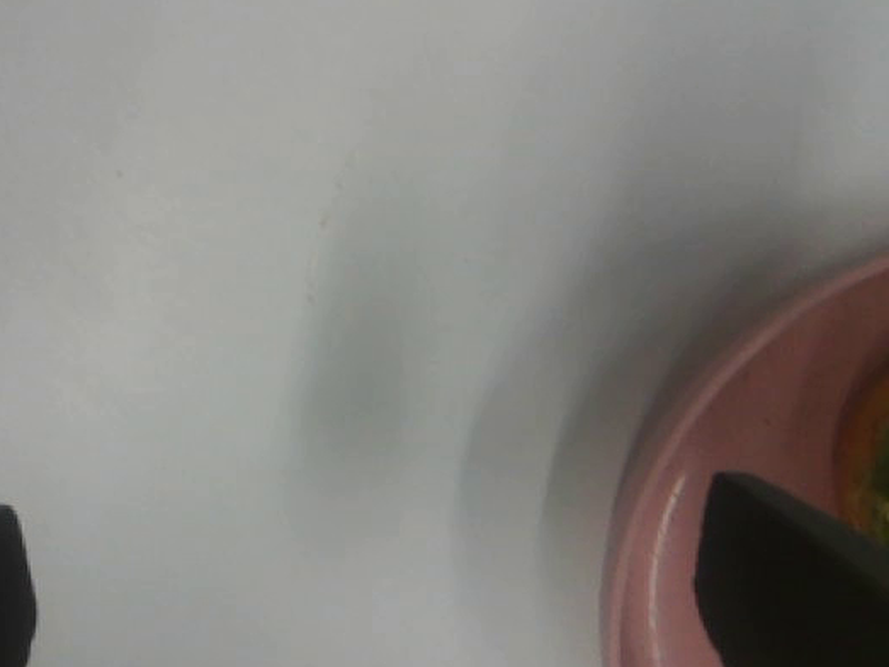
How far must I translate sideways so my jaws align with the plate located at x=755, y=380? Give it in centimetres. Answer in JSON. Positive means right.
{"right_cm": 11.4}
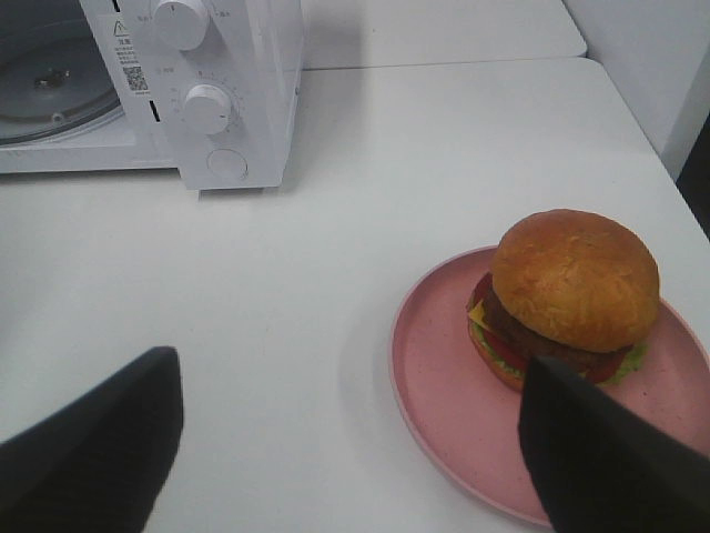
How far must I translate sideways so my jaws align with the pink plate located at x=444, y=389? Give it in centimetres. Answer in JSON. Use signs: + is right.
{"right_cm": 6.3}
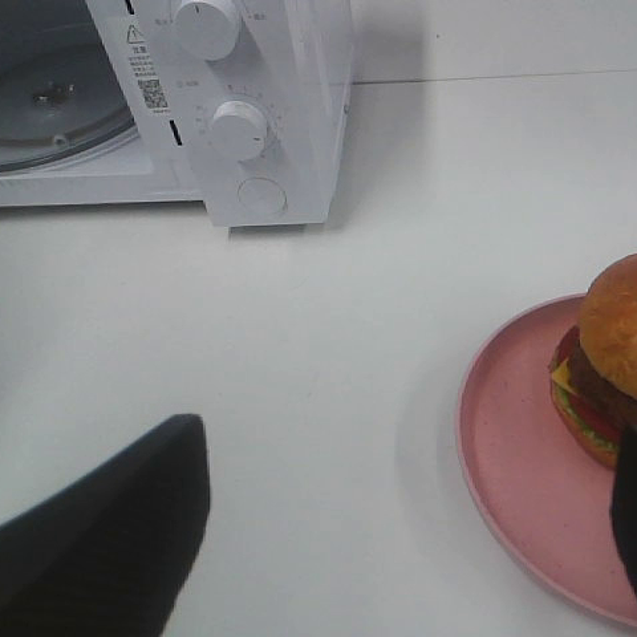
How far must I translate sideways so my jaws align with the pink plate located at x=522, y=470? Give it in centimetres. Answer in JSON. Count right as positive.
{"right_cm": 6.2}
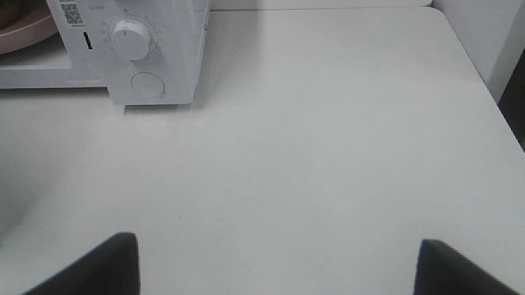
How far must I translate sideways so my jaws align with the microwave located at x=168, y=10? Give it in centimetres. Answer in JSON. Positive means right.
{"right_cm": -10.4}
